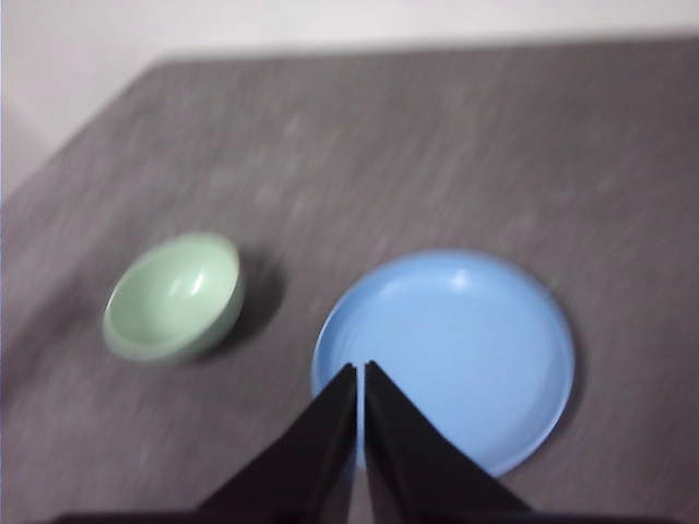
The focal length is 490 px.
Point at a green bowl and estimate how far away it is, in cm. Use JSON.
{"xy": [176, 302], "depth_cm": 51.9}
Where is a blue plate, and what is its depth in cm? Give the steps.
Pixel: (470, 335)
Edge pixels: (316, 346), (573, 372)
Apparent span = sqrt((573 - 316)**2 + (372 - 346)**2) = 258 px
Physical span ~ 20.1 cm
Distance from the camera = focal length * physical span / apparent span = 490 * 20.1 / 258 = 38.2 cm
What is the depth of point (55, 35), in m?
1.000
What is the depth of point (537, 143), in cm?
53.5
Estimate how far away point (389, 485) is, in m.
0.085
